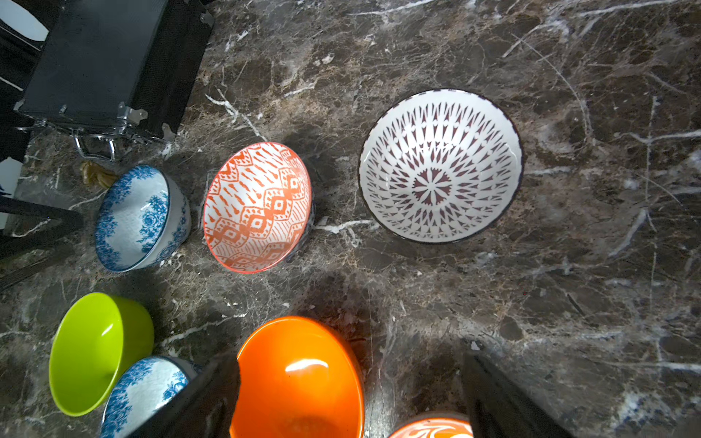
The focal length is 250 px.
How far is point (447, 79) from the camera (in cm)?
25.6
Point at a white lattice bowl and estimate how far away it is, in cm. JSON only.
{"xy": [439, 171], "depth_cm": 22.5}
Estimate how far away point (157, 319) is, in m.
0.31
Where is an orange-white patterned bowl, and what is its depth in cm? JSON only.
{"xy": [256, 218], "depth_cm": 27.4}
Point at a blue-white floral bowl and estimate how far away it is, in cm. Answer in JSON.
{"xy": [142, 229], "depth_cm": 30.9}
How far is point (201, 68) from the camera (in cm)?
38.1
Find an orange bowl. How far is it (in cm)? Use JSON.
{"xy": [300, 396], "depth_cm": 22.3}
